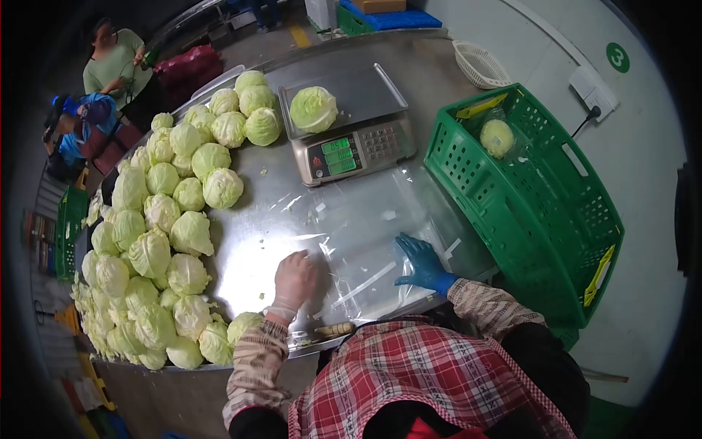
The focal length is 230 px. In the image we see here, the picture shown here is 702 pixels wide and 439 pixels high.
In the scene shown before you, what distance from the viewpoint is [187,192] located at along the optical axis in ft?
1.776

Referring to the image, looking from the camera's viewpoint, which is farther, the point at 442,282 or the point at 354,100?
the point at 354,100

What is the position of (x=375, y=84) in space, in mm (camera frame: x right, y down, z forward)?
(76, -410, 589)

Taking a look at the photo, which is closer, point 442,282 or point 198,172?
point 442,282

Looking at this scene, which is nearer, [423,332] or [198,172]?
[423,332]

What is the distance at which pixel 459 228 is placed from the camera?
2.005ft

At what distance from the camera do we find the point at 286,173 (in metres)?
0.647

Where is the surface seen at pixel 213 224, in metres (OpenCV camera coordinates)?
(-0.437, 0.015, 0.626)

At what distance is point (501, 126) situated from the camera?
1.742 feet

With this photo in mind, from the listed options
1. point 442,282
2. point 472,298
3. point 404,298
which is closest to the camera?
point 472,298

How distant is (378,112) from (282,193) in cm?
35.7

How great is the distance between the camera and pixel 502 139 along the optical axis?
53.2 cm

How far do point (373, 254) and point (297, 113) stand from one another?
38.3 centimetres

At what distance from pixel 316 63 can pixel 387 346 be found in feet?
2.949

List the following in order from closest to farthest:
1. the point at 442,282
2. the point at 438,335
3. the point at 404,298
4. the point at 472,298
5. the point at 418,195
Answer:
the point at 438,335
the point at 472,298
the point at 442,282
the point at 404,298
the point at 418,195

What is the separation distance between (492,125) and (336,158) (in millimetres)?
495

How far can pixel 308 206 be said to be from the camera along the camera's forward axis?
1.994 feet

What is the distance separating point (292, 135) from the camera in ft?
1.782

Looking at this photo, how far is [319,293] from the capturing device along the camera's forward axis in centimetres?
54.4

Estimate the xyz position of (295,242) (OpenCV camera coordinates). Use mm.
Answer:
(-144, 60, 582)

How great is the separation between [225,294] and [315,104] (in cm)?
56.9

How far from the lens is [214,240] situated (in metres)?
0.622

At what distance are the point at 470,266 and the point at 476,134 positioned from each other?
1.381 feet
